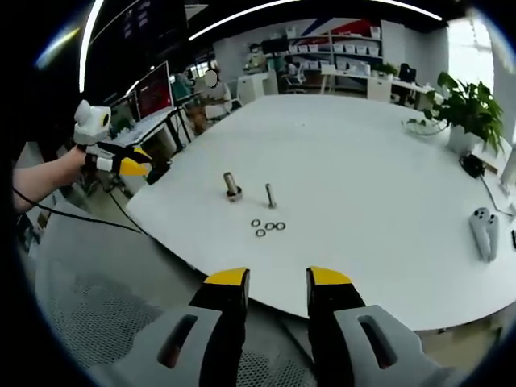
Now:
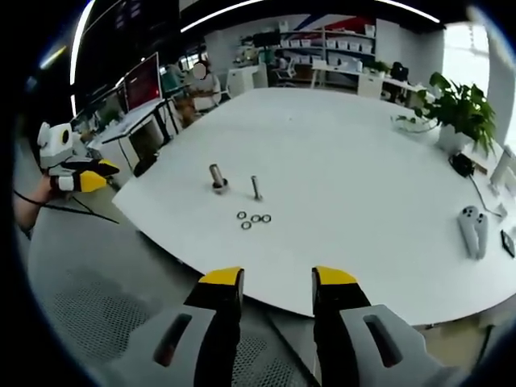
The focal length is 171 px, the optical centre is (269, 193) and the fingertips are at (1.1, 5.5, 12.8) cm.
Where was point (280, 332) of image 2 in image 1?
[295, 339]
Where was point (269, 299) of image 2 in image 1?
[280, 305]
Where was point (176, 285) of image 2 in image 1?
[189, 291]
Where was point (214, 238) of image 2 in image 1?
[228, 245]
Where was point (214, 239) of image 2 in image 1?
[228, 247]
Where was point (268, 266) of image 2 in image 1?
[281, 273]
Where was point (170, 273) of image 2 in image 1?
[183, 279]
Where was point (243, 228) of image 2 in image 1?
[257, 236]
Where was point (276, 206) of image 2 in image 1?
[290, 213]
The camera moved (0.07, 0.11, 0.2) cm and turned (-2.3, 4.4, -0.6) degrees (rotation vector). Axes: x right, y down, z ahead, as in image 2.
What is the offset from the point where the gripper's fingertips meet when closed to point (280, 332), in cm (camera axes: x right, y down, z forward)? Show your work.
In image 1: (295, 339)
Lens distortion: too large to triangulate
Depth by eye ~ 18.0 cm
Right of the camera ~ 1.4 cm
Down from the camera ~ 19.5 cm
Offset = (right, down, depth) - fingertips = (1.4, 19.5, 18.0) - (1.1, 5.5, 12.8) = (0.3, 14.0, 5.2) cm
Between the fingers? no
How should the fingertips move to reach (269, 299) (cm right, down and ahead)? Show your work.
In image 1: (280, 305)
Lens distortion: too large to triangulate
Depth by eye ~ 21.4 cm
Right of the camera ~ 0.0 cm
Down from the camera ~ 15.4 cm
Offset = (right, down, depth) - fingertips = (0.0, 15.4, 21.4) - (1.1, 5.5, 12.8) = (-1.1, 9.9, 8.6) cm
Between the fingers? no
